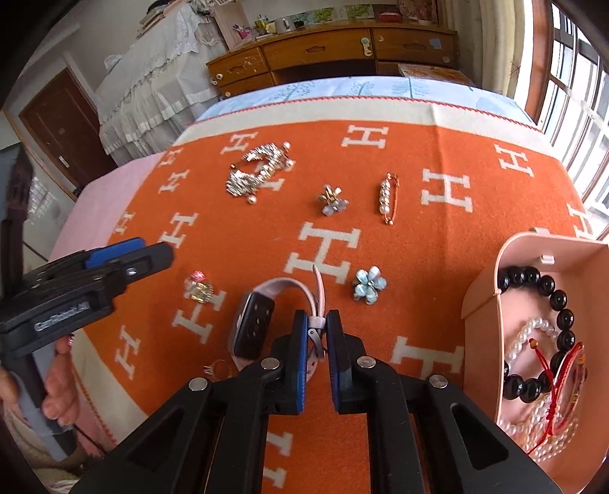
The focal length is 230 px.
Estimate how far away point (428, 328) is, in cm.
12.7
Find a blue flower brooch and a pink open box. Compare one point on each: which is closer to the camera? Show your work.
Blue flower brooch: at (368, 285), depth ≈ 13.7 cm
Pink open box: at (479, 296), depth ≈ 10.0 cm
Comparison: 10.0 < 13.7
Closer: pink open box
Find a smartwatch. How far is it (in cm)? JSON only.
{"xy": [252, 326], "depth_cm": 13.3}
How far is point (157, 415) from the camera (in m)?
0.05
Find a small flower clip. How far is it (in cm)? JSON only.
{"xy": [331, 201], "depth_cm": 17.5}
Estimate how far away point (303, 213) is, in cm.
19.1
